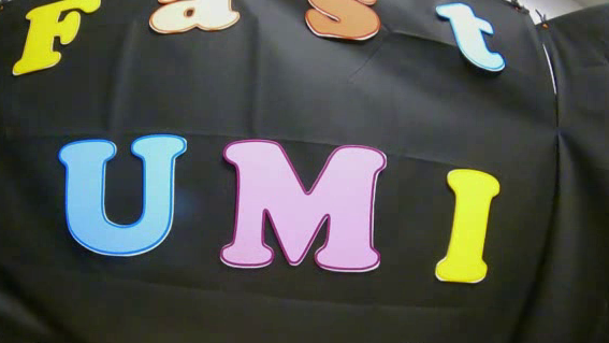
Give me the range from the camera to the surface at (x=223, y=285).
72.0 cm
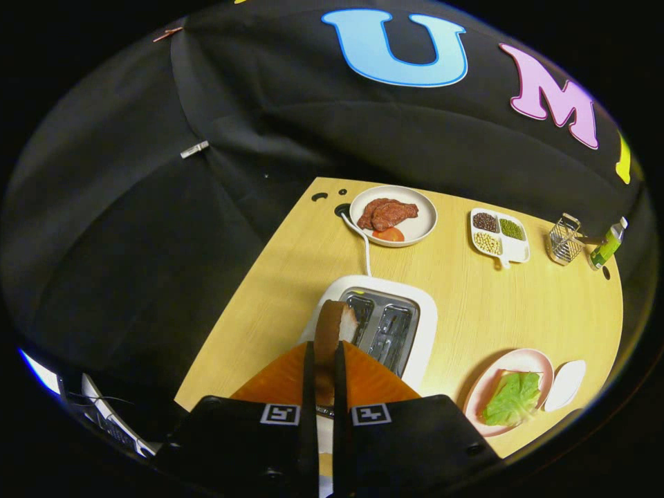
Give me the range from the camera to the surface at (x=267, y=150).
66.2 cm
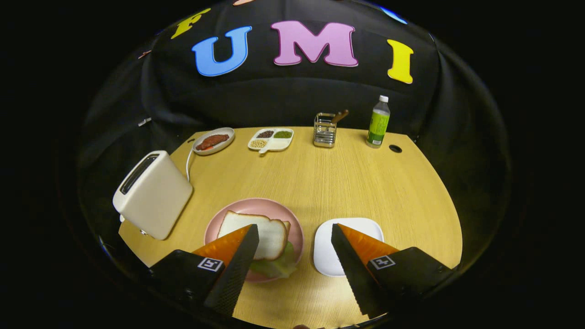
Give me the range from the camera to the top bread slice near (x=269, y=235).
24.7 cm
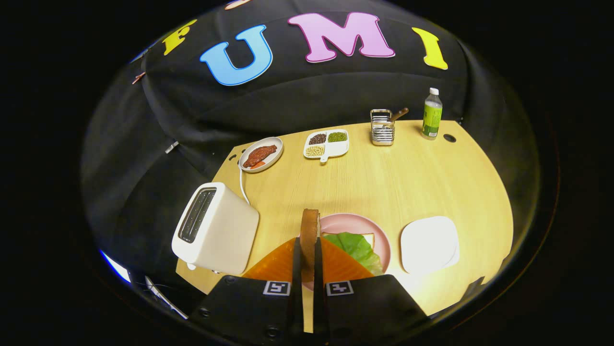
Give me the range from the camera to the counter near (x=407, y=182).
35.2 cm
